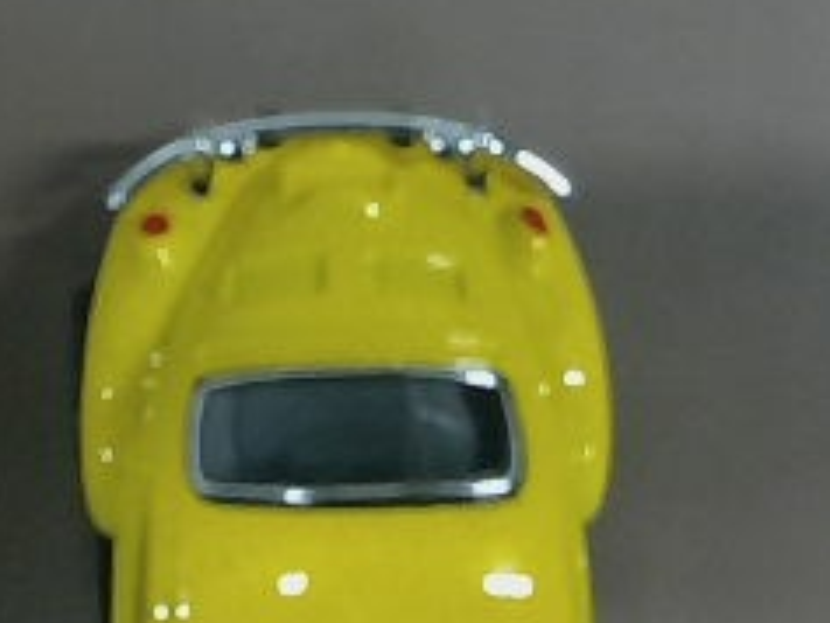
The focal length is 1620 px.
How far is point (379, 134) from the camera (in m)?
0.156
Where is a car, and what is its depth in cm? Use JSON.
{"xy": [348, 421], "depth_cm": 14.2}
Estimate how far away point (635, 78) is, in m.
0.172
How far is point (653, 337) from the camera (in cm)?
17.9
